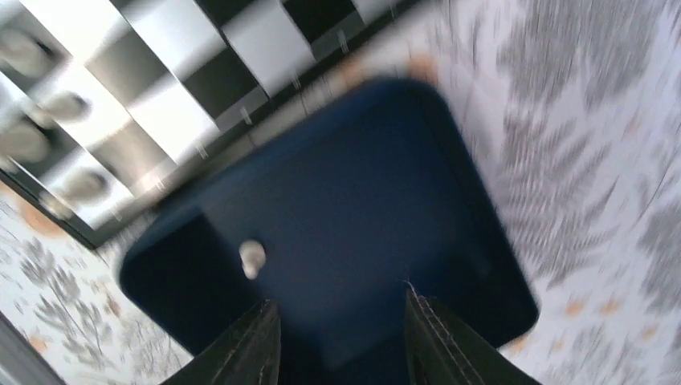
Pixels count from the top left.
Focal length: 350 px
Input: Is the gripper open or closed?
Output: The gripper is open, with its two fingers apart.
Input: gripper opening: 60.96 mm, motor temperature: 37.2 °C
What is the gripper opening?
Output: The gripper opening is 60.96 mm.
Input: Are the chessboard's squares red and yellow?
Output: No, the chessboard's squares are black and white.
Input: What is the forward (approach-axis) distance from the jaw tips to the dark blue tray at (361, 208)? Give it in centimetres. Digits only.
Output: 13.5
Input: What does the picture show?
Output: A black gripper is above a dark blue tray holding one small pale piece, beside a black and white chessboard with pale pieces on a leaf-patterned surface.
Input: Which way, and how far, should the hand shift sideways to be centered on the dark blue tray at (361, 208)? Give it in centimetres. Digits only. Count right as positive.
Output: 0.8
